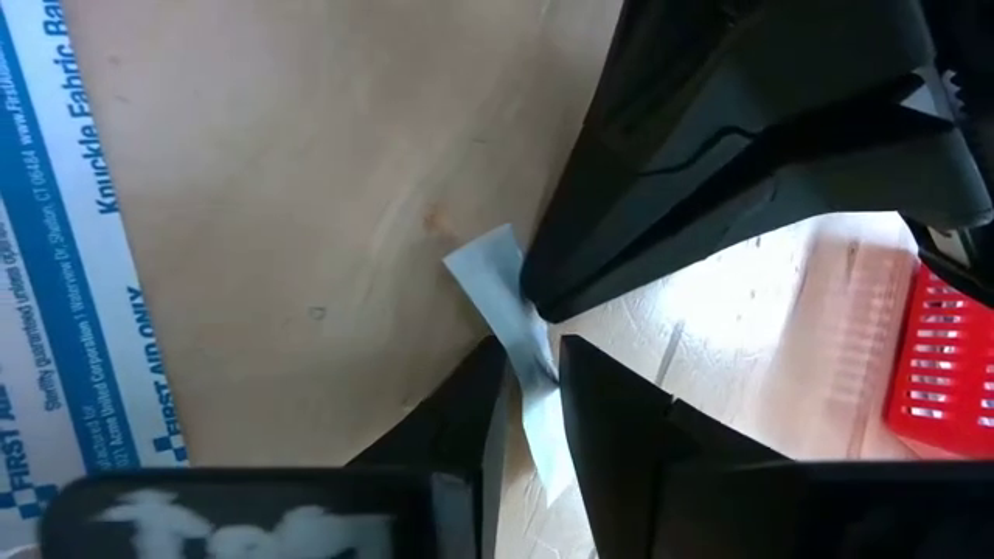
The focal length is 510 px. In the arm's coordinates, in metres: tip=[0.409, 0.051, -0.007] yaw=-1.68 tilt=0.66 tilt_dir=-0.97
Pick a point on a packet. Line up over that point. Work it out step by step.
Packet: at (483, 266)
Spot straight below the gripper: (528, 361)
Gap right in the picture ≈ -0.012 m
Gap up in the picture ≈ 0.021 m
Picture right, in the arm's axes = (cos(yaw), sin(yaw)) = (cos(-1.68), sin(-1.68)) = (-0.109, -0.994)
Picture up, in the arm's axes = (-sin(yaw), cos(yaw)) = (0.994, -0.109)
Move = gap right × picture right + gap up × picture up = -0.012 × (-0.109, -0.994) + 0.021 × (0.994, -0.109) = (0.022, 0.010) m
Goal = tip + move = (0.409, 0.051) + (0.022, 0.010) = (0.431, 0.061) m
Length of the move = √(0.022² + 0.010²) = 0.024 m
Already lined up (within 0.02 m)? 0.024 ≥ 0.02, so no
